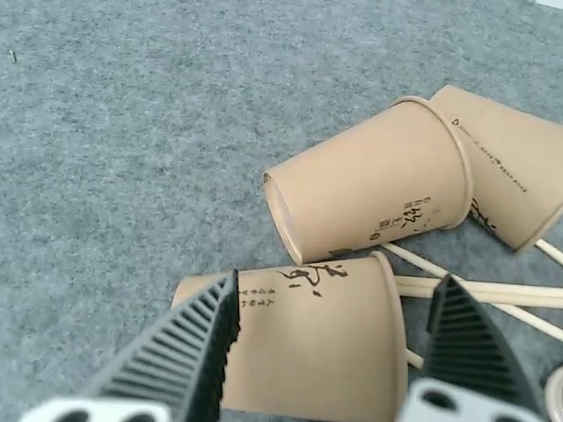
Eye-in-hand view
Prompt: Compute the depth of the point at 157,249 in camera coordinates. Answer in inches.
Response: 8.3 inches

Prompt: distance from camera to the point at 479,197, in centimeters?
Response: 20.6 centimeters

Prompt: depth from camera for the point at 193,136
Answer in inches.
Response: 9.7 inches

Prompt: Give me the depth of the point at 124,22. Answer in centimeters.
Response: 29.1 centimeters

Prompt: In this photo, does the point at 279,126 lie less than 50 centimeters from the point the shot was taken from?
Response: yes

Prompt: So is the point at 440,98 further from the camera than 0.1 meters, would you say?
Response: yes

